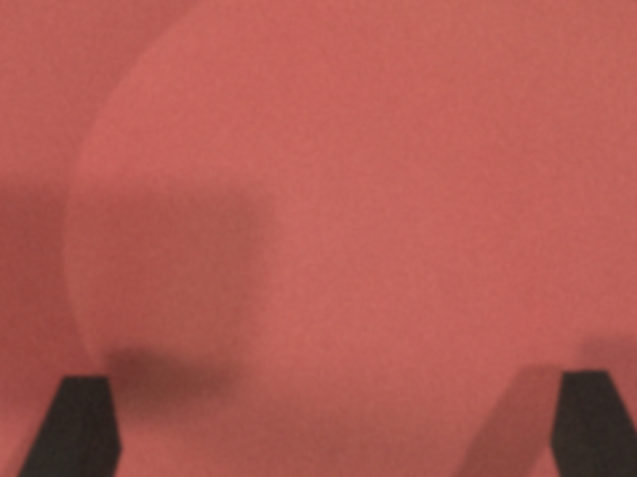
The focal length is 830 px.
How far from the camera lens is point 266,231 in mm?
116

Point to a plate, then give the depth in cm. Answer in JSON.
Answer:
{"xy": [356, 176], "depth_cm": 11.2}

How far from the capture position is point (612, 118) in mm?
108

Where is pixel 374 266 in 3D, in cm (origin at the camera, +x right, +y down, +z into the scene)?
(0.8, 0.4, 11.9)

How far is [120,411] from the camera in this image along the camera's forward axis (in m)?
0.13

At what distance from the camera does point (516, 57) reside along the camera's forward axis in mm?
104

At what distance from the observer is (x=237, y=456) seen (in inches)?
5.39

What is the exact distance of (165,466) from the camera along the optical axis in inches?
5.37

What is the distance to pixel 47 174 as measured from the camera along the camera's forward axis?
10.9 cm

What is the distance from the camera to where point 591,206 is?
0.377ft

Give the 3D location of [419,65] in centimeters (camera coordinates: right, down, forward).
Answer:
(1.3, -2.2, 10.4)
